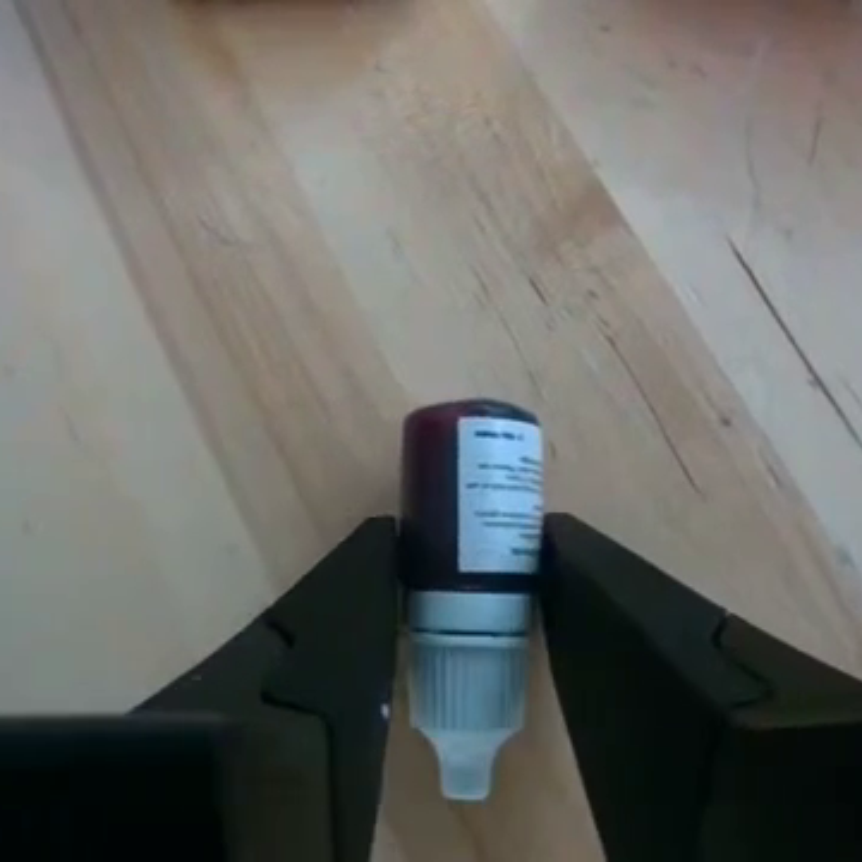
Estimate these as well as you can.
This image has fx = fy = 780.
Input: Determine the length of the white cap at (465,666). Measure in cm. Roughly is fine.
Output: 2 centimetres
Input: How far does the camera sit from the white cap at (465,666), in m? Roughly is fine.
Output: 0.10 metres
